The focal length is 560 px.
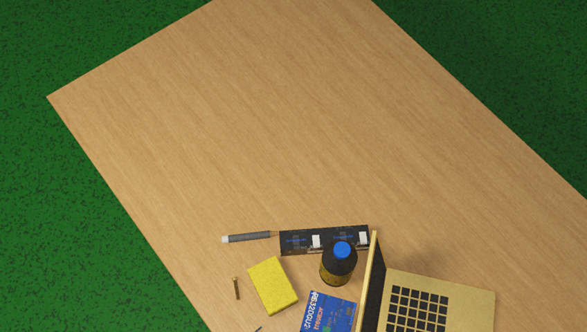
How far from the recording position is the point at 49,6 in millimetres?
2234

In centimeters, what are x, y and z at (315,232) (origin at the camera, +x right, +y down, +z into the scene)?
(4.4, 13.2, 111.1)

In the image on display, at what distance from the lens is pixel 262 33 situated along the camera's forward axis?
54.14 inches

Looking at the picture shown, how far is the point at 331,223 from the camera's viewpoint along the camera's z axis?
116.6cm

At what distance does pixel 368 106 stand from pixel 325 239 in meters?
0.356

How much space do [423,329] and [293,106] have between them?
0.561 meters

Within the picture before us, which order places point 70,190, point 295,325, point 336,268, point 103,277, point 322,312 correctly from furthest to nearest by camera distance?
point 70,190 → point 103,277 → point 295,325 → point 336,268 → point 322,312

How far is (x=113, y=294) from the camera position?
1748 millimetres

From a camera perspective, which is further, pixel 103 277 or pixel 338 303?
pixel 103 277

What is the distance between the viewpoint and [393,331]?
41.78 inches

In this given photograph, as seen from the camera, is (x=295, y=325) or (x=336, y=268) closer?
(x=336, y=268)

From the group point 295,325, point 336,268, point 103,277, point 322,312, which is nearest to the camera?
point 322,312

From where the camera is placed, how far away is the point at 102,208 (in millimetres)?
1870

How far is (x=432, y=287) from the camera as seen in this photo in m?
1.099

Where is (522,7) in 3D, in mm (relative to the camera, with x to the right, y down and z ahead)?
(933, -646, 2256)

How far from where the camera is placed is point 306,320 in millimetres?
861

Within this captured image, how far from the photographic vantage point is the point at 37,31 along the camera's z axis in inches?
85.87

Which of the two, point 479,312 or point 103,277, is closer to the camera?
point 479,312

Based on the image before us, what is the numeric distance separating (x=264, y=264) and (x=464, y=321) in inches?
15.89

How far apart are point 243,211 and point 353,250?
0.272m

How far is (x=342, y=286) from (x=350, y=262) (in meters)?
0.122

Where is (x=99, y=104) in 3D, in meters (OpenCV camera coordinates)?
(-0.449, -0.143, 1.285)

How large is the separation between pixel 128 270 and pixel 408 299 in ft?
3.372
